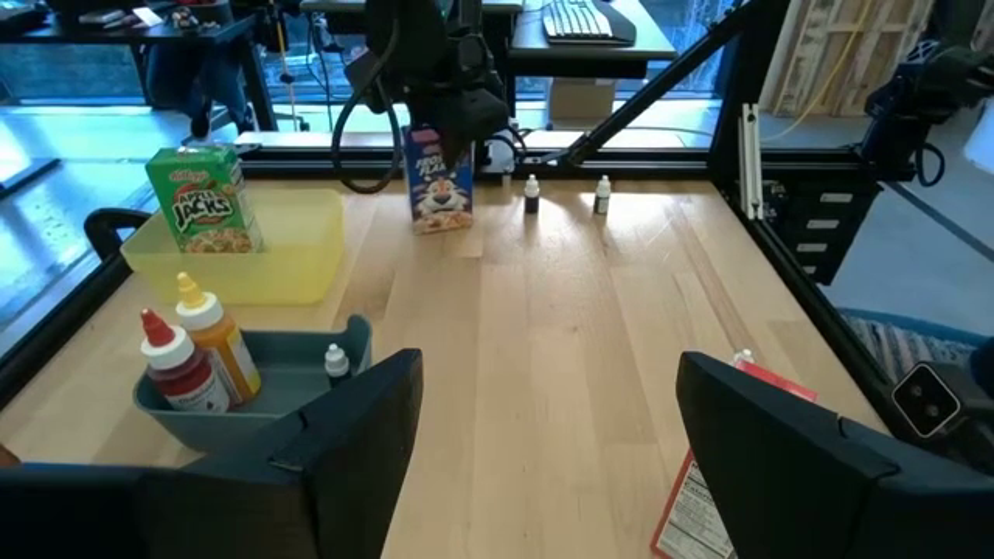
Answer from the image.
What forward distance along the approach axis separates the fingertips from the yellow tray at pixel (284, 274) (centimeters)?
37.1 centimeters
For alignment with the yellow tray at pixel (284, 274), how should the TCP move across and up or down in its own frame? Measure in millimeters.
left by 225 millimeters and down by 104 millimeters
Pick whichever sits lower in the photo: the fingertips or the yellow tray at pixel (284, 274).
the fingertips
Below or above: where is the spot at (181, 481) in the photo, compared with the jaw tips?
below
